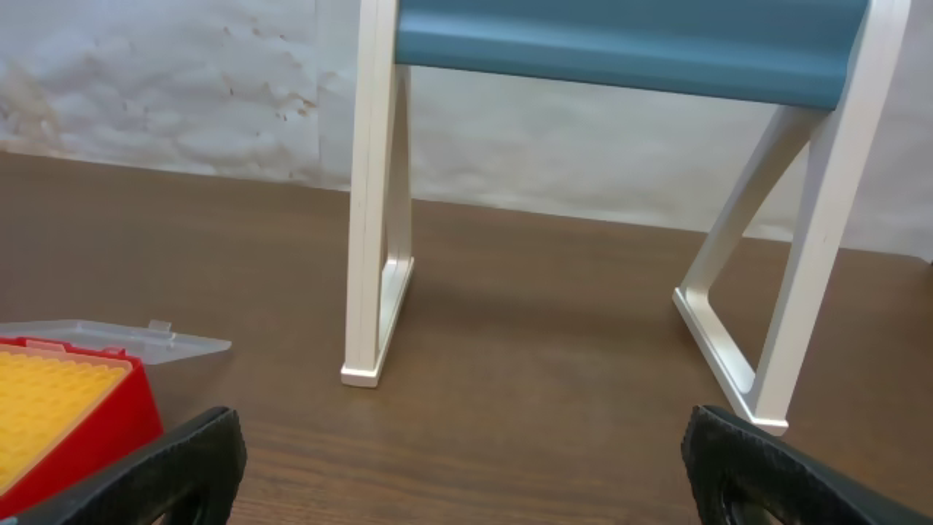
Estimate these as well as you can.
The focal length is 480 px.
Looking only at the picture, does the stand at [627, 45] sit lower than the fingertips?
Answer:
No.
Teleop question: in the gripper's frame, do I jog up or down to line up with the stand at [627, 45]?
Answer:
Move up.
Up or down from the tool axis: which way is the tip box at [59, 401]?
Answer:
It's down.
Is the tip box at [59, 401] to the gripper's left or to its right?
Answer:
I'm going with left.
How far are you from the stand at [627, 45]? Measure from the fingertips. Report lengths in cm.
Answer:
It's 25.5 cm.
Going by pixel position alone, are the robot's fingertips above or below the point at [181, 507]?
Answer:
In the image, the robot's fingertips are above the point at [181, 507].
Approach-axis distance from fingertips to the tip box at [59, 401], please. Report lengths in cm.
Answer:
The tip box at [59, 401] is 9.8 cm ahead.
